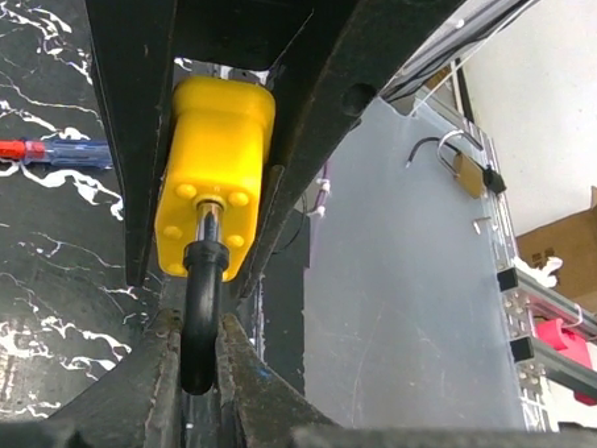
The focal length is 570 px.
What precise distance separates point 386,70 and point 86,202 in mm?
348

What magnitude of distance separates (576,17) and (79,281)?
3088 mm

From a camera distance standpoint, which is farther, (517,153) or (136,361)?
(517,153)

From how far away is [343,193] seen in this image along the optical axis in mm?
691

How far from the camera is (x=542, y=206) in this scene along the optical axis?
102.87 inches

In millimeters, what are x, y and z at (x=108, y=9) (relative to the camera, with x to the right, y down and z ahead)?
(-40, -45, 116)

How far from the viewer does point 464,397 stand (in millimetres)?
690

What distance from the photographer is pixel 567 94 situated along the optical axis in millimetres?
2781

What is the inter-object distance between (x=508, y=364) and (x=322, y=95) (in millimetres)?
737

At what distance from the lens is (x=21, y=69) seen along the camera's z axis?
44.1 centimetres

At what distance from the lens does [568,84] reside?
2.79m

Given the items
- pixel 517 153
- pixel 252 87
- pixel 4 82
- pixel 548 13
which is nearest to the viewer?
pixel 252 87

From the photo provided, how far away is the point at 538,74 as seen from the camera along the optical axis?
292.4 cm

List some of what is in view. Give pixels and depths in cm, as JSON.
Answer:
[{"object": "yellow padlock", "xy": [216, 156], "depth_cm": 13.5}]

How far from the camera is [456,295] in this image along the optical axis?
778mm

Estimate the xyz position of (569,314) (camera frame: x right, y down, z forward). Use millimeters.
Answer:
(406, 139, 931)

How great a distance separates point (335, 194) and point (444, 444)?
646 millimetres

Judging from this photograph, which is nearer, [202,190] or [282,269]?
[202,190]
